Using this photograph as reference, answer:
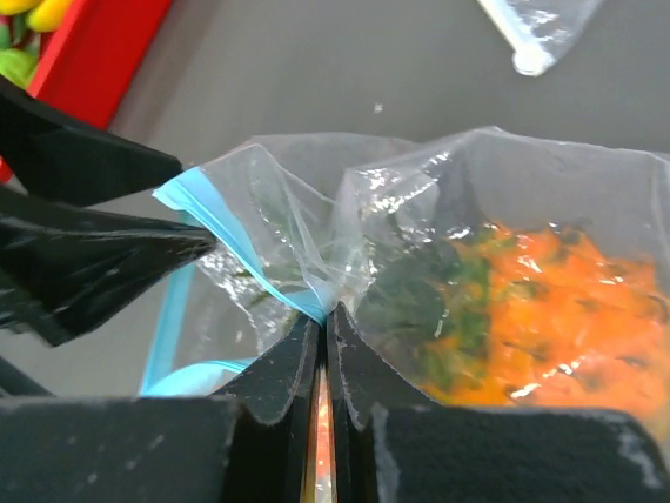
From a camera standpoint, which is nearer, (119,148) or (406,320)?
(119,148)

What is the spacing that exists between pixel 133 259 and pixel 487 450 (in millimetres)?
200

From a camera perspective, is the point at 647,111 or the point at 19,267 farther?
the point at 647,111

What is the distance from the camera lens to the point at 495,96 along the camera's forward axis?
0.923ft

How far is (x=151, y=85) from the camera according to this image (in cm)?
39.4

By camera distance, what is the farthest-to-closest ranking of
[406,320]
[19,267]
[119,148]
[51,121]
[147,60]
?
[147,60] → [406,320] → [119,148] → [51,121] → [19,267]

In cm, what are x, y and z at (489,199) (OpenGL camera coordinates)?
(9.6, 3.2, -28.5)

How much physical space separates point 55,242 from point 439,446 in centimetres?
18.4

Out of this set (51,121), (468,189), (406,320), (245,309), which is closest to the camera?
(51,121)

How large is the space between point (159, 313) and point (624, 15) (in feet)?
1.203

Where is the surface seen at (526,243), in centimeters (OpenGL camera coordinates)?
(11.2, 0.4, -27.0)

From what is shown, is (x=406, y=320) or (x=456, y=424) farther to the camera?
(x=406, y=320)

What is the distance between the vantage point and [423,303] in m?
0.265

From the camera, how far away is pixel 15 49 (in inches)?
15.37

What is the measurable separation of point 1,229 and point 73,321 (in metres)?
0.061

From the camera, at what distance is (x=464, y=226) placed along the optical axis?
28.1cm

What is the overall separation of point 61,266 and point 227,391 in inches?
5.58

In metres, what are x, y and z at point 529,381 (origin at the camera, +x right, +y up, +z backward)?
(0.106, -0.071, -0.250)

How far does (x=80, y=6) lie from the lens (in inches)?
12.67

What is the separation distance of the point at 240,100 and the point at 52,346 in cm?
22.7

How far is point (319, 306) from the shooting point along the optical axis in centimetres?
13.3

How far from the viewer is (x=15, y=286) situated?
0.172 meters

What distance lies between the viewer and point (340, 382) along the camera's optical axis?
3.33 inches
